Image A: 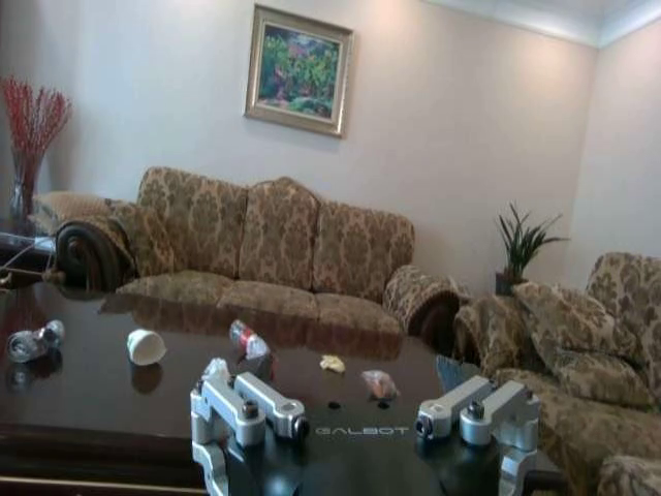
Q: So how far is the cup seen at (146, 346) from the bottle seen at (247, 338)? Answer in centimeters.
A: 29 cm.
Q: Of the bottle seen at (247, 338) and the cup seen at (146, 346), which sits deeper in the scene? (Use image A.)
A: The bottle.
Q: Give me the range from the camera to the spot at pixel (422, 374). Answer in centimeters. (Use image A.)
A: 121 cm.
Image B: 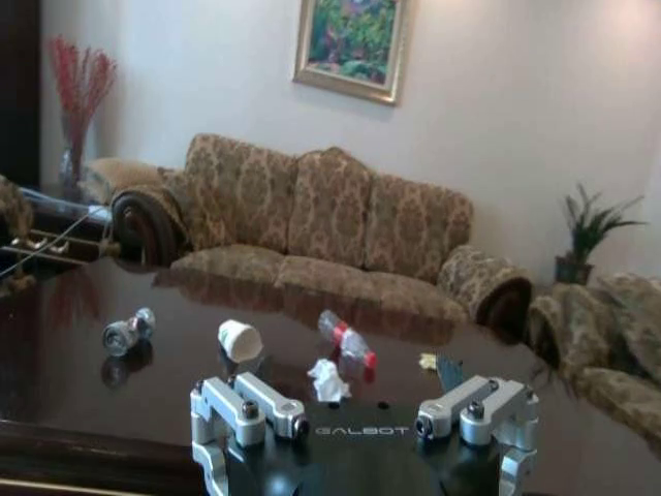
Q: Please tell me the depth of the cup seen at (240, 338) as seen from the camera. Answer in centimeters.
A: 81 cm.
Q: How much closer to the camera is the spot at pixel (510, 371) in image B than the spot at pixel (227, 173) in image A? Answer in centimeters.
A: 167 cm.
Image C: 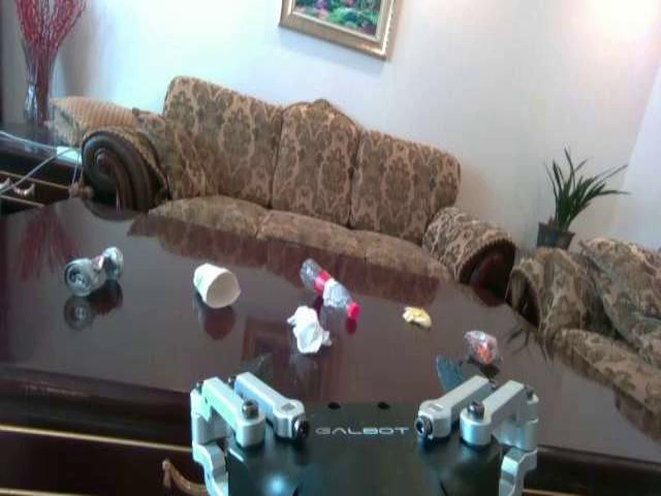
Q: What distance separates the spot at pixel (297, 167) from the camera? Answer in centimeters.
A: 230 cm.
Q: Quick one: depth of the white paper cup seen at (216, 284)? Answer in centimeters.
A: 76 cm.
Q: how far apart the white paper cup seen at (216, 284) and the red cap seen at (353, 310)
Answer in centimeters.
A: 35 cm.
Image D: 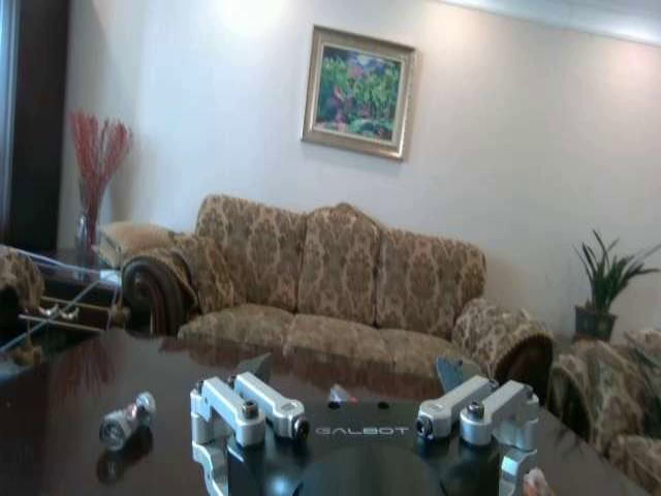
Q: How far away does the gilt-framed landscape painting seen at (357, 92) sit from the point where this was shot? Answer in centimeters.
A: 264 cm.
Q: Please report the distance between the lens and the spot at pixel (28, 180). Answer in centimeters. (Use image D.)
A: 231 cm.
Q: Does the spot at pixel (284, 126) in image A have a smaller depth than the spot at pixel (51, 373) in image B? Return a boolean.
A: False
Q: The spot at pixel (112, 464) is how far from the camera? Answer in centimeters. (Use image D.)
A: 66 cm.
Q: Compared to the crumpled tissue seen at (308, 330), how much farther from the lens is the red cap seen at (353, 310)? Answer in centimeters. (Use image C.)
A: 18 cm.
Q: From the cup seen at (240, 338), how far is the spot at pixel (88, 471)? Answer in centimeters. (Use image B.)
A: 33 cm.
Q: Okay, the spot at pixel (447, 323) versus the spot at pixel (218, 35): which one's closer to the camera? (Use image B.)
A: The spot at pixel (447, 323).
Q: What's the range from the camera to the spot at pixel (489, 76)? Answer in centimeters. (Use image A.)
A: 297 cm.
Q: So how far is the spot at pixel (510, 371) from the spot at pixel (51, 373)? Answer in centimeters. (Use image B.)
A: 121 cm.
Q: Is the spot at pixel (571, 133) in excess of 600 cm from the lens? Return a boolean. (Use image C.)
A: False
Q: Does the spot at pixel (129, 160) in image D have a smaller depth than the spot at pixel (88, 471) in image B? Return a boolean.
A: False
